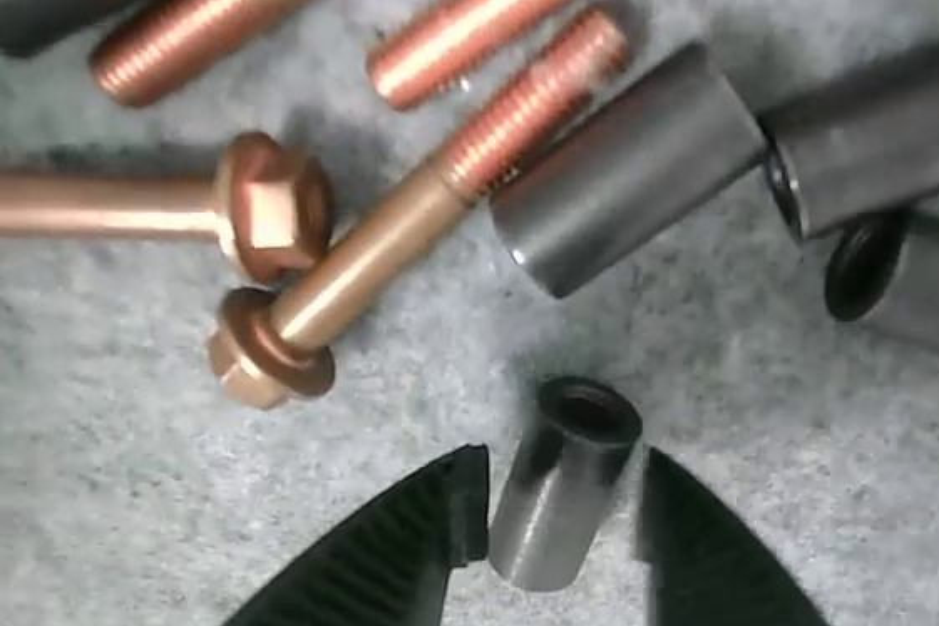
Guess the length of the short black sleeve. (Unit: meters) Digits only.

0.036

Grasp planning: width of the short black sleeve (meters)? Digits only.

0.017

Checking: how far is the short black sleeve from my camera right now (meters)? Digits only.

0.115

